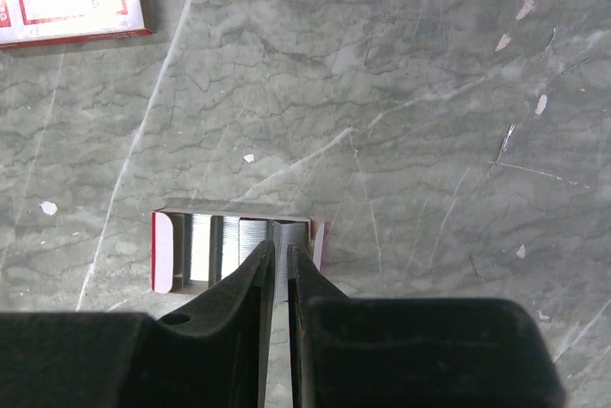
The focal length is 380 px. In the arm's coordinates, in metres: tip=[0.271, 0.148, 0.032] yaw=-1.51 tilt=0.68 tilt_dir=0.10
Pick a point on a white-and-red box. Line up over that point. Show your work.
White-and-red box: pixel (15, 23)
Going straight down, the gripper lands at: (284, 236)
Error right in the image: about -0.106 m
Error up in the image: about 0.090 m
Image right, in the arm's axes = (cos(yaw), sin(yaw)) = (cos(-1.51), sin(-1.51)) = (0.061, -0.998)
Image up, in the arm's axes = (-sin(yaw), cos(yaw)) = (0.998, 0.061)
Move = error right * image right + error up * image up = -0.106 * (0.061, -0.998) + 0.090 * (0.998, 0.061) = (0.083, 0.111) m
Goal = tip + move = (0.271, 0.148) + (0.083, 0.111) = (0.354, 0.259) m
Distance to move = sqrt(0.083^2 + 0.111^2) = 0.139 m
Lined up already (within 0.02 m)? 0.139 >= 0.02, so no
